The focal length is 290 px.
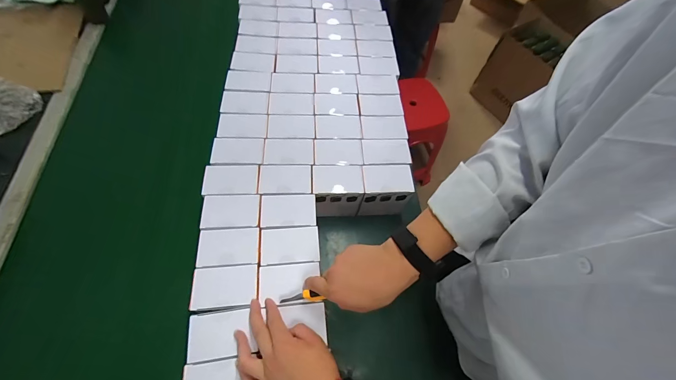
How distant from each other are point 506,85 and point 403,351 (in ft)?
5.95

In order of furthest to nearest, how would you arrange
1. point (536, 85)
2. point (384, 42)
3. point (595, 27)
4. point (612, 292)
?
point (536, 85)
point (384, 42)
point (595, 27)
point (612, 292)

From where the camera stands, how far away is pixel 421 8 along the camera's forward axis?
1342 mm

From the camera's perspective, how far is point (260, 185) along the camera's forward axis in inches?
21.61

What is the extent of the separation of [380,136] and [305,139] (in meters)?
0.16

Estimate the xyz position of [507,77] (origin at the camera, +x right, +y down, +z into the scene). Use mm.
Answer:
(1038, -690, 1796)

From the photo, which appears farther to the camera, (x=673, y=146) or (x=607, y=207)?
(x=607, y=207)

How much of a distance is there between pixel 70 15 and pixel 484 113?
1938 mm

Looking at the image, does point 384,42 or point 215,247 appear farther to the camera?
point 384,42

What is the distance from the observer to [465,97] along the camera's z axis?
6.279ft

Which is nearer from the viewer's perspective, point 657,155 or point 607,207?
point 657,155

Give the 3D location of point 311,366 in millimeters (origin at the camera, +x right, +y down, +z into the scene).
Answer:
(-33, 220, 366)

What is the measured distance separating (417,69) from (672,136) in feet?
6.29

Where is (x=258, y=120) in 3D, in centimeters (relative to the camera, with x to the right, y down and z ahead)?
(-16.7, -14.6, 61.9)

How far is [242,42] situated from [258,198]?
421mm

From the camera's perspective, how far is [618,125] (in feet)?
0.68

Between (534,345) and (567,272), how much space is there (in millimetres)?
88

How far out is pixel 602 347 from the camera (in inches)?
8.49

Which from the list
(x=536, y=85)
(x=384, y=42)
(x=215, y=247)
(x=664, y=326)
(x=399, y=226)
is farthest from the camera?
(x=536, y=85)

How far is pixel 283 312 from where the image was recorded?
44.8 centimetres

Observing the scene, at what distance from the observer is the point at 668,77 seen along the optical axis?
183 millimetres

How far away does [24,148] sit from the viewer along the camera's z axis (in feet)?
2.20

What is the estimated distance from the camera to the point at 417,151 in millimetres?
1448
